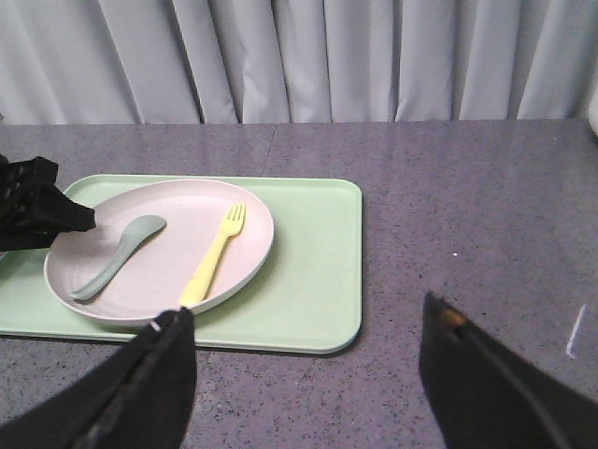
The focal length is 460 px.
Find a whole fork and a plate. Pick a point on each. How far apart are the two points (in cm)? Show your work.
Whole fork: pixel (231, 224), depth ~ 52.8 cm
Plate: pixel (148, 285), depth ~ 45.2 cm
Gap in the image plane ~ 9.1 cm
Depth gap = 52.8 - 45.2 = 7.6 cm
Straight-line distance = sqrt(gap in the image plane**2 + depth gap**2) = sqrt(9.1**2 + 7.6**2) = 11.9 cm
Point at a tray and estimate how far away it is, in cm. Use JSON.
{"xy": [300, 306], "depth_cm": 42.3}
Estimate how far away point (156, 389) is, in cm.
9.0
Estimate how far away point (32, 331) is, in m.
0.41
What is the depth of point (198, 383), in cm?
36.6
